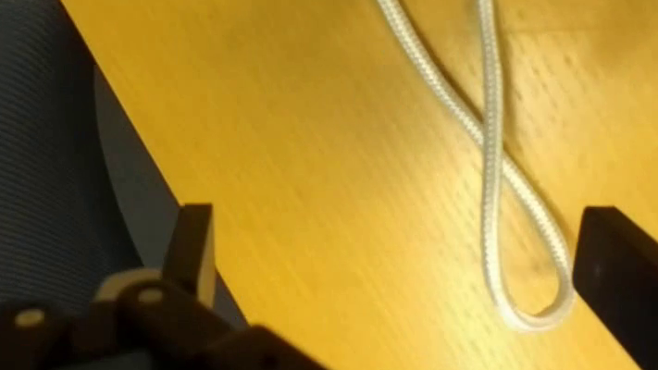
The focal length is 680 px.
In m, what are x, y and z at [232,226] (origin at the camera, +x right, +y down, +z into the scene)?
(-0.045, 0.019, 0.318)

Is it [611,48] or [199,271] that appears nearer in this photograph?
[199,271]

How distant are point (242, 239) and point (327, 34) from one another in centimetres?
11.1

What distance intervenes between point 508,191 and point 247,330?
0.606 ft

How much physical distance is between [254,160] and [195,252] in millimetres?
166

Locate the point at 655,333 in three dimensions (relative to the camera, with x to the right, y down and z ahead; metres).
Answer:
(0.062, 0.028, 0.138)

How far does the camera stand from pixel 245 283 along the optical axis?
1.089 ft

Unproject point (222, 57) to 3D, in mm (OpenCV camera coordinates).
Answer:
(-44, -53, 277)

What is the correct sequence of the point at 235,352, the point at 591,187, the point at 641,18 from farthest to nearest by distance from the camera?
the point at 591,187 → the point at 641,18 → the point at 235,352

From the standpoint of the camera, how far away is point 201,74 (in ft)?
0.93

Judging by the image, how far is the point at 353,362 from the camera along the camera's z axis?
13.05 inches

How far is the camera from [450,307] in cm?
29.8

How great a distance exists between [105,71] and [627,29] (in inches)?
8.31

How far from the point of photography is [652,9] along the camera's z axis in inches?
8.65

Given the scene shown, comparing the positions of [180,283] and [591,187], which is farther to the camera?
[591,187]

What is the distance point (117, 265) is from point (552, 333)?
0.964ft

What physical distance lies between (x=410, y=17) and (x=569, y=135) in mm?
70

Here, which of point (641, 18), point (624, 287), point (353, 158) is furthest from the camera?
point (353, 158)

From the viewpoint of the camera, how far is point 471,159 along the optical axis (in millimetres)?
263

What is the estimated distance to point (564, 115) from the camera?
24.4 cm

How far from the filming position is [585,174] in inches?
9.91

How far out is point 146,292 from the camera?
114 millimetres

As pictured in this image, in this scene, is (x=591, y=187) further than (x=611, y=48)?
Yes
